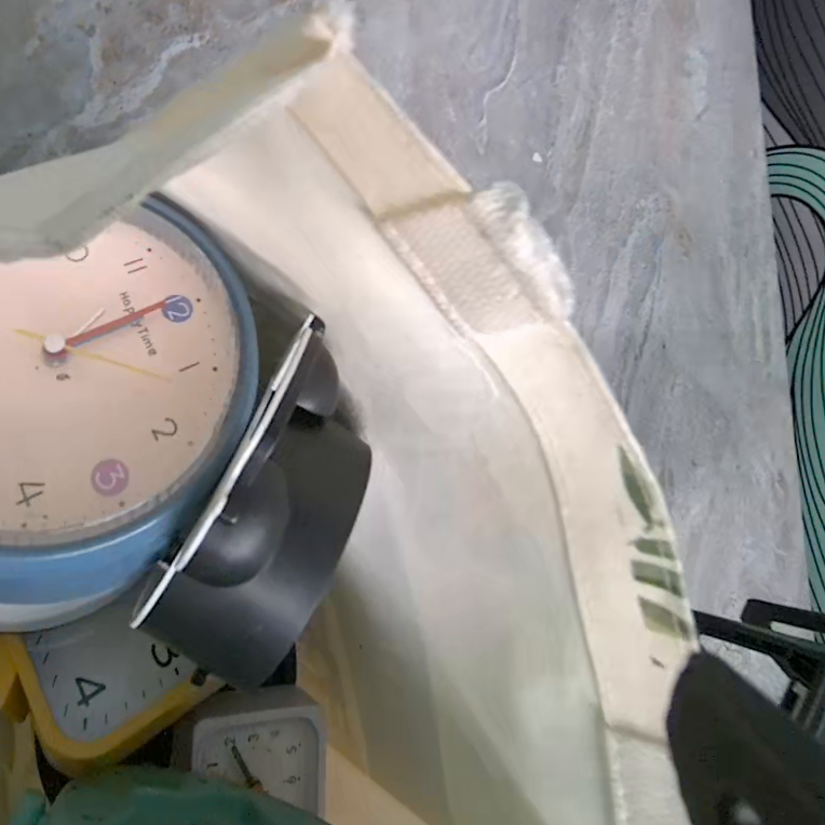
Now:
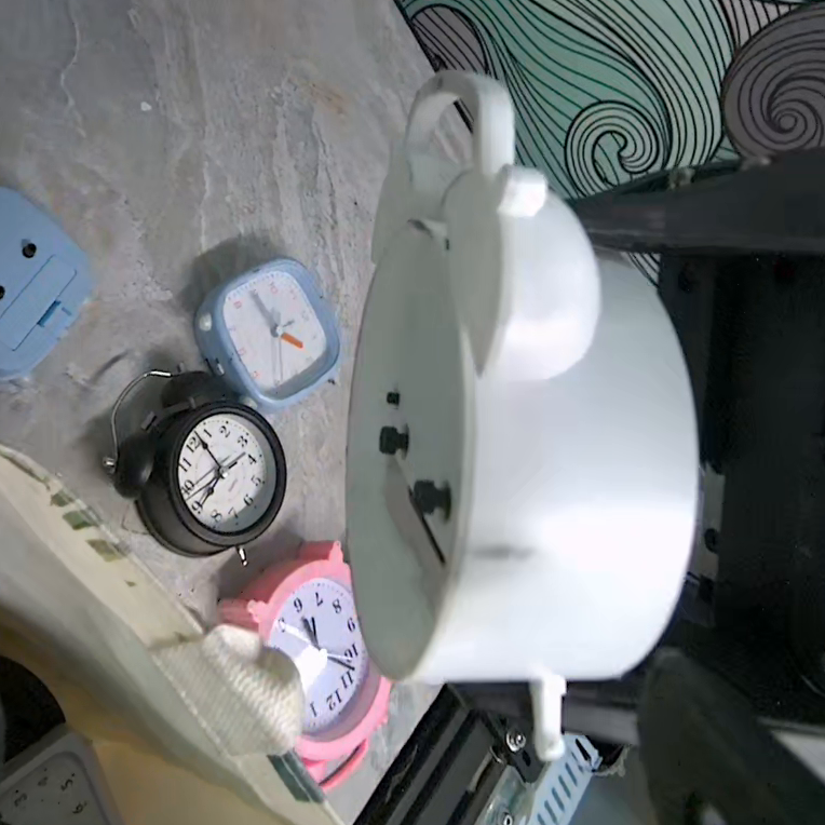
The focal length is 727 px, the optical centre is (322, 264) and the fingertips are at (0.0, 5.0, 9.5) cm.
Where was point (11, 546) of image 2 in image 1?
[450, 528]
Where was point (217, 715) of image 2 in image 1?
out of view
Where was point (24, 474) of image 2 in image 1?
[623, 503]
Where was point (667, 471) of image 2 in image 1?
out of view
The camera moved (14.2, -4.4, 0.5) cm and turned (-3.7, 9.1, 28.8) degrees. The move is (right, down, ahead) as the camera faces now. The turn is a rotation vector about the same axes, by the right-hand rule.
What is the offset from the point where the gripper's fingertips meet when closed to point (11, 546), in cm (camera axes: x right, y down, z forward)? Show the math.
Same point in image 1: (450, 528)
Lens distortion: small
Corrected for the turn = (450, 528) rotated by (3.7, -9.1, -28.8) degrees = (431, 410)
Parallax in x = 431 − 11 = 420 px
Pixels from centre = 431 − 322 = 109 px
Depth = (focal length × move right − pixels from centre × move ahead) ÷ parallax = (727 × 14.2 − 109 × 0.5) ÷ 420 = (10323.4 − 54.5) ÷ 420 = 10268.9 ÷ 420 = 24.4 cm
Right of the camera ≈ -10.4 cm
Down from the camera ≈ 8.8 cm
From the fingertips = (right, down, depth) − fingertips = (-10.4, 8.8, 24.4) − (0.0, 5.0, 9.5) = (-10.4, 3.8, 14.9) cm
Between the fingers? no
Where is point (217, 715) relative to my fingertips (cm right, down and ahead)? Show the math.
Same point in image 1: out of view, so can't triangulate
Depth ≈ 21.1 cm
Right of the camera ≈ -3.0 cm
Down from the camera ≈ 12.2 cm
From the fingertips = (right, down, depth) − fingertips = (-3.0, 12.2, 21.1) − (0.0, 5.0, 9.5) = (-3.0, 7.2, 11.6) cm
Between the fingers? no
